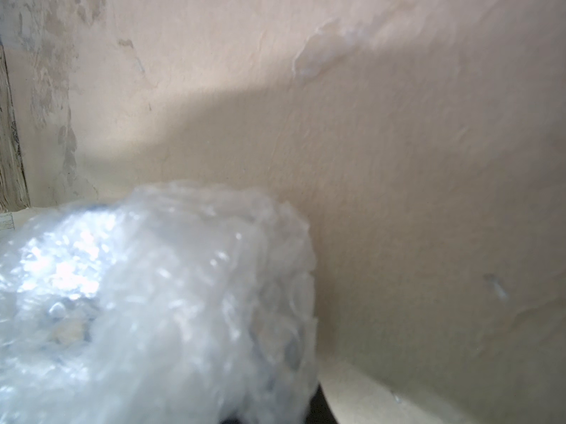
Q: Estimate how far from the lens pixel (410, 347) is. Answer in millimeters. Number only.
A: 87
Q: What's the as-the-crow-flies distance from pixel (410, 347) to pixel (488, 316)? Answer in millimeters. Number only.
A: 26
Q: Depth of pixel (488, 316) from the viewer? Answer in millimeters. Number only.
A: 74
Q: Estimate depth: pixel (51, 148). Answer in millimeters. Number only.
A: 246
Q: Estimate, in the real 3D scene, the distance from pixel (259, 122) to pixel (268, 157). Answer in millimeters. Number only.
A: 15
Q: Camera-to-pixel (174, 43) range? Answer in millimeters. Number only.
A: 123
